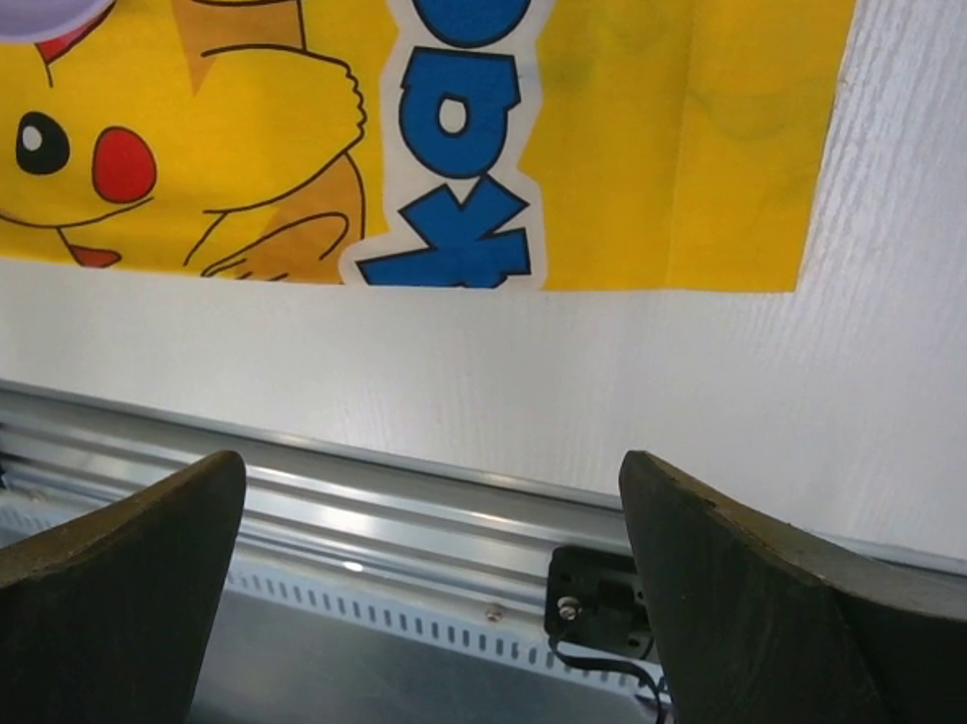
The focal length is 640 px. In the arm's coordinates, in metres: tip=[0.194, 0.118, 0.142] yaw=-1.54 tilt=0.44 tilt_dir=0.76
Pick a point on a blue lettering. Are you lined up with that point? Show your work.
Blue lettering: pixel (466, 254)
Going straight down, the gripper lands at: (532, 263)
Gap right in the image ≈ -0.027 m
Gap up in the image ≈ 0.000 m
Image right, in the arm's axes = (cos(yaw), sin(yaw)) = (cos(-1.54), sin(-1.54)) = (0.031, -1.000)
Image up, in the arm's axes = (-sin(yaw), cos(yaw)) = (1.000, 0.031)
Move = gap right × image right + gap up × image up = -0.027 × (0.031, -1.000) + 0.000 × (1.000, 0.031) = (-0.001, 0.027) m
New position = tip + move = (0.194, 0.118) + (-0.001, 0.027) = (0.193, 0.145) m
Distance to move = √((-0.001)² + 0.027²) = 0.027 m
Lined up (within 0.02 m)? 0.027 ≥ 0.02, so no
